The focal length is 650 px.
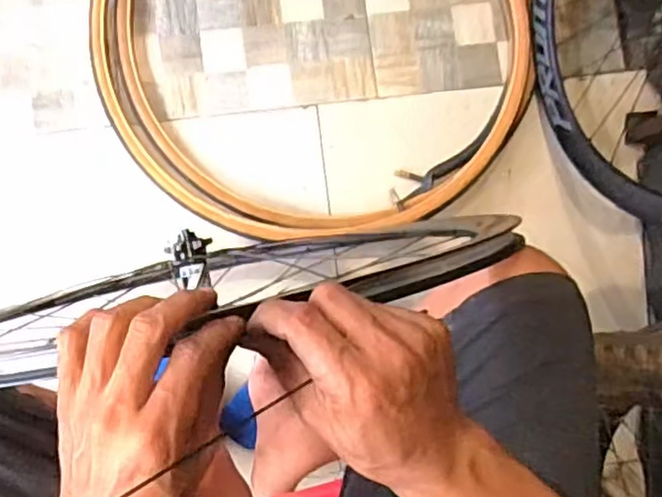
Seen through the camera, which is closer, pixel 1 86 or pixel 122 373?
pixel 122 373

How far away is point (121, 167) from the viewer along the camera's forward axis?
0.955 meters

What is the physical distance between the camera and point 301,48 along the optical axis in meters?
1.023

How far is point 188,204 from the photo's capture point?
945 mm

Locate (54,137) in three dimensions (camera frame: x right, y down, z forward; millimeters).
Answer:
(-424, -170, 951)

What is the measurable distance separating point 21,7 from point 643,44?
3.216ft

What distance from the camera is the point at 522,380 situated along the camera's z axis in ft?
1.634

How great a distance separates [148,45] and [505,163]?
0.580m

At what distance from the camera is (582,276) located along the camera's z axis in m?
1.073

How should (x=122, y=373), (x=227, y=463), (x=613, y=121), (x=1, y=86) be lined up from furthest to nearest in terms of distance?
(x=613, y=121), (x=1, y=86), (x=227, y=463), (x=122, y=373)

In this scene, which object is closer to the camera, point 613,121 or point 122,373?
point 122,373

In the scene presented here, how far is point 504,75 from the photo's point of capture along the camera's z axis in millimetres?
1067

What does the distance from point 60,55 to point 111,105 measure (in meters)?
0.107

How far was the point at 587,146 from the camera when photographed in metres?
0.987

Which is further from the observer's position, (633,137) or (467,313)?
(633,137)

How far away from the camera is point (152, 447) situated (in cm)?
29.2

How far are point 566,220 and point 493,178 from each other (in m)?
0.129

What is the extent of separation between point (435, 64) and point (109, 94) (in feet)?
1.674

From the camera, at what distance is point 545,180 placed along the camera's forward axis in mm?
1060

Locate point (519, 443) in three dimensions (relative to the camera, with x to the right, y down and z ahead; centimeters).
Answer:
(13.3, 14.1, 48.1)

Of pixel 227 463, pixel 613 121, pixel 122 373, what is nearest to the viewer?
pixel 122 373

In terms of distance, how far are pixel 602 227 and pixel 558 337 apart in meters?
0.616

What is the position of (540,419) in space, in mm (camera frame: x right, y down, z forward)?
(149, 126, 490)
